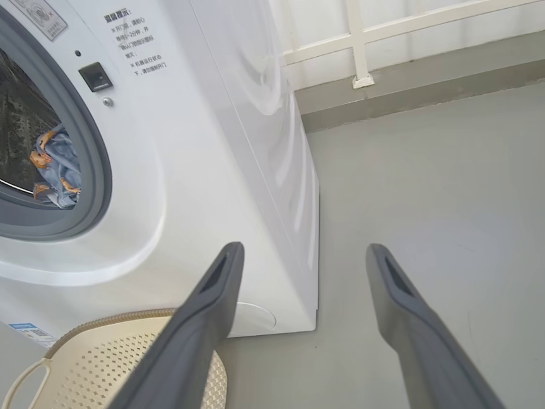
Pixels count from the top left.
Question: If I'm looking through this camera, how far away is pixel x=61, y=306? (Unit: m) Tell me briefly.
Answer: Looking through the camera, pixel x=61, y=306 is about 0.507 meters away.

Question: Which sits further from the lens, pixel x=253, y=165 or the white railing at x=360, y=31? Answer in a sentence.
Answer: Looking at the white railing at x=360, y=31 and pixel x=253, y=165, the one further back is the white railing at x=360, y=31.

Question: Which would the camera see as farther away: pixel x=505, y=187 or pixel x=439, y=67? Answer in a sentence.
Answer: In terms of distance to the camera, between pixel x=505, y=187 and pixel x=439, y=67 the larger belongs to pixel x=439, y=67.

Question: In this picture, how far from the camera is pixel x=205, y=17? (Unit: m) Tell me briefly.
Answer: Looking through the camera, pixel x=205, y=17 is about 0.268 meters away.

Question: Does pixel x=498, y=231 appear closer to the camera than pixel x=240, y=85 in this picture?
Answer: nope

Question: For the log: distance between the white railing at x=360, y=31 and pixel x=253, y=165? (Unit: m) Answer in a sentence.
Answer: The real-world distance between the white railing at x=360, y=31 and pixel x=253, y=165 is approximately 0.764 meters.

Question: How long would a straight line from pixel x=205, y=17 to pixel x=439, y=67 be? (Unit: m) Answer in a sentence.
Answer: A string stretched from pixel x=205, y=17 to pixel x=439, y=67 would measure 0.886 meters.

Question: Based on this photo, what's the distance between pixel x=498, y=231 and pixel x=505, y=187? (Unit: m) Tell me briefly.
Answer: distance from pixel x=498, y=231 to pixel x=505, y=187 is roughly 0.122 meters

